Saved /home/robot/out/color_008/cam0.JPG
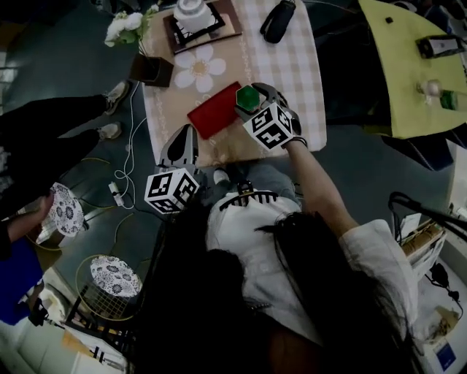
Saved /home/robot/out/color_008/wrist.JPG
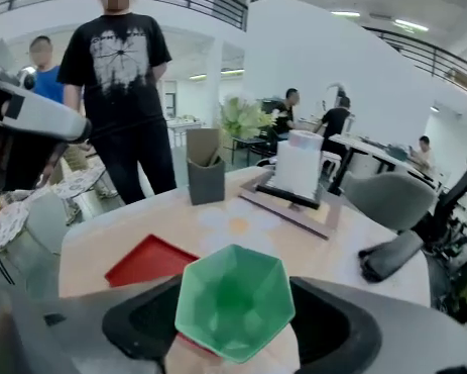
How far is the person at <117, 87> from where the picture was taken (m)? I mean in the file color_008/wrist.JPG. 0.51 metres.
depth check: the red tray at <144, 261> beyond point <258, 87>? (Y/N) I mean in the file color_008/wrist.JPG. N.
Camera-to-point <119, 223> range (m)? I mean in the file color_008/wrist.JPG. 0.27 metres.
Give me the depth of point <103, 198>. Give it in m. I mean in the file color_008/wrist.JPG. 1.40 metres.
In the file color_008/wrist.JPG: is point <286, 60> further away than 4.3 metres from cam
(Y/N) N.
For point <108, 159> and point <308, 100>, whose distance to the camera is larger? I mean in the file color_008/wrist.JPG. Point <308, 100>.
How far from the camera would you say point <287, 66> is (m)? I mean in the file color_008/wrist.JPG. 2.42 metres.
